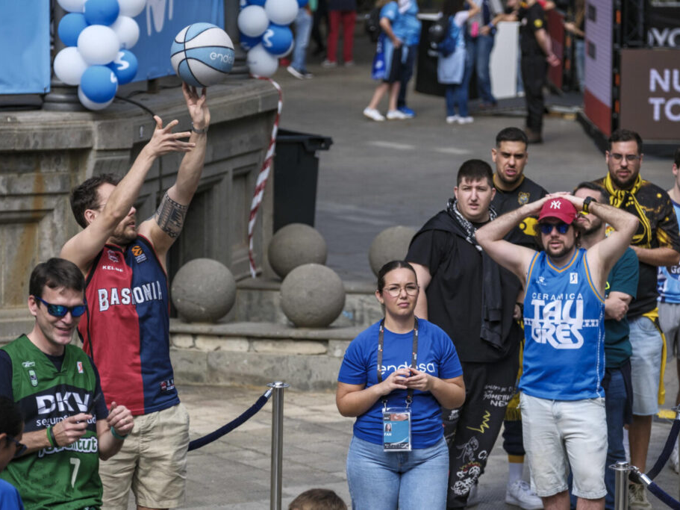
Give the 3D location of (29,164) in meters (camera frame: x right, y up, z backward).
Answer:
(-2.23, 0.65, -17.95)

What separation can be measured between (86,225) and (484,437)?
3.76m

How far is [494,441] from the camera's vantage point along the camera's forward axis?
14493mm

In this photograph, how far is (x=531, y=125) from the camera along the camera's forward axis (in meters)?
40.6

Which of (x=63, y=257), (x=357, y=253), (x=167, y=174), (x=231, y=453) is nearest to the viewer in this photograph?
(x=63, y=257)

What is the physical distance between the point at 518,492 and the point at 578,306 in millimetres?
2813

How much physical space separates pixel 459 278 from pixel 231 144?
29.2ft

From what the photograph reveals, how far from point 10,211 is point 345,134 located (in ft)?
79.9

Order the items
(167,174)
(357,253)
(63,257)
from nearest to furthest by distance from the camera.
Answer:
(63,257), (167,174), (357,253)

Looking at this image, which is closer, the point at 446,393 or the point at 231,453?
the point at 446,393

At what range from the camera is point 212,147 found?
2197 centimetres

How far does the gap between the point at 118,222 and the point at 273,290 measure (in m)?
12.2

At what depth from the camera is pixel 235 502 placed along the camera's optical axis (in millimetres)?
15163

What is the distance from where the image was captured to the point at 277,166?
25.7 meters

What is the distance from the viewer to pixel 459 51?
43253 mm

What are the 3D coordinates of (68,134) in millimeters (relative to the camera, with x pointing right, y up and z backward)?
(-1947, 861, -17935)

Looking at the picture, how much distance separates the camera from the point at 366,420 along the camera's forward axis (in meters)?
11.7

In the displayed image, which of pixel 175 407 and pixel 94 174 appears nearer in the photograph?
pixel 175 407

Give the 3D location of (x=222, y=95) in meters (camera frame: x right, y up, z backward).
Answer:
(-1.03, 1.40, -22.05)

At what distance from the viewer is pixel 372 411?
11625 millimetres

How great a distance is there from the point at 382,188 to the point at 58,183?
16.2m

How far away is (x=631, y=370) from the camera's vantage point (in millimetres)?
15276

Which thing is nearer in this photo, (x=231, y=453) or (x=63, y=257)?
(x=63, y=257)
